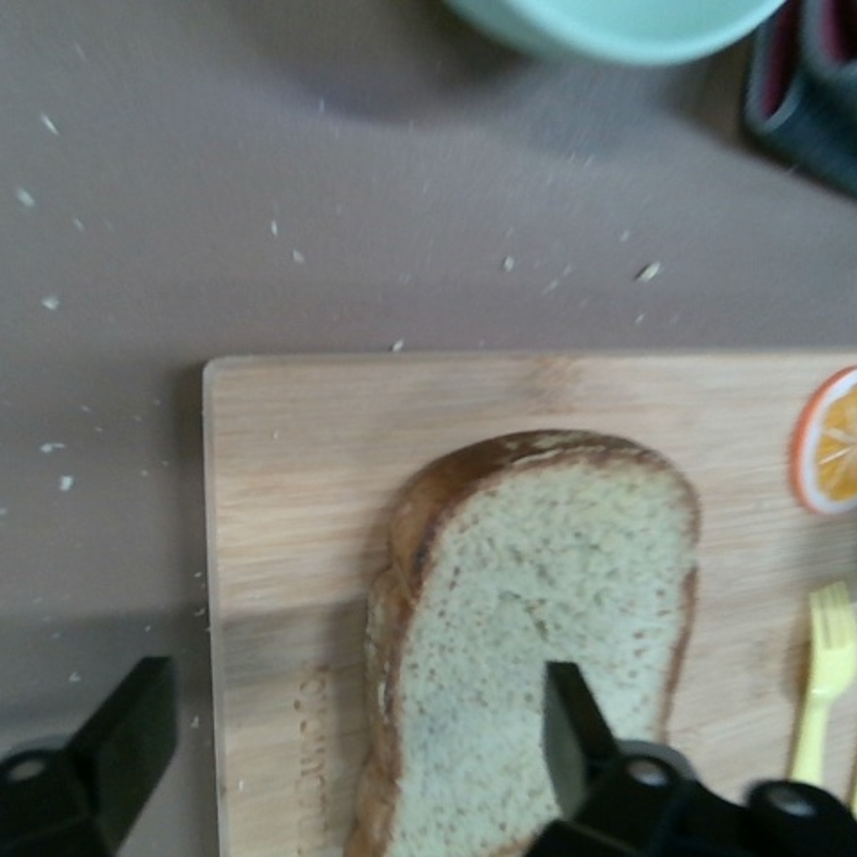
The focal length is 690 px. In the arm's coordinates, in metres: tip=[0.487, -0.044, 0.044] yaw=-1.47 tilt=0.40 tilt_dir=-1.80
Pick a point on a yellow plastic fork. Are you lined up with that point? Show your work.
Yellow plastic fork: pixel (832, 665)
Where the gripper would land: (324, 613)
Offset right in the picture ≈ 0.204 m
Offset up in the picture ≈ -0.063 m
Picture right, in the arm's axes = (cos(yaw), sin(yaw)) = (cos(-1.47), sin(-1.47)) = (0.101, -0.995)
Picture up, in the arm's axes = (-sin(yaw), cos(yaw)) = (0.995, 0.101)
Move = offset right × picture right + offset up × picture up = 0.204 × (0.101, -0.995) + (-0.063) × (0.995, 0.101) = (-0.042, -0.209) m
New position = tip + move = (0.487, -0.044) + (-0.042, -0.209) = (0.445, -0.253) m
Length of the move = √((-0.042)² + (-0.209)²) = 0.213 m
Lined up (within 0.02 m)? 0.213 ≥ 0.02, so no
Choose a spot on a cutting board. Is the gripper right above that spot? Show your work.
Cutting board: pixel (313, 438)
Where the gripper would land: (324, 613)
Offset right in the picture ≈ -0.001 m
Offset up in the picture ≈ 0.052 m
Picture right, in the arm's axes = (cos(yaw), sin(yaw)) = (cos(-1.47), sin(-1.47)) = (0.101, -0.995)
Picture up, in the arm's axes = (-sin(yaw), cos(yaw)) = (0.995, 0.101)
Move = offset right × picture right + offset up × picture up = -0.001 × (0.101, -0.995) + 0.052 × (0.995, 0.101) = (0.052, 0.006) m
New position = tip + move = (0.487, -0.044) + (0.052, 0.006) = (0.539, -0.038) m
Length of the move = √(0.052² + 0.006²) = 0.052 m
Lined up (within 0.02 m)? 0.052 ≥ 0.02, so no
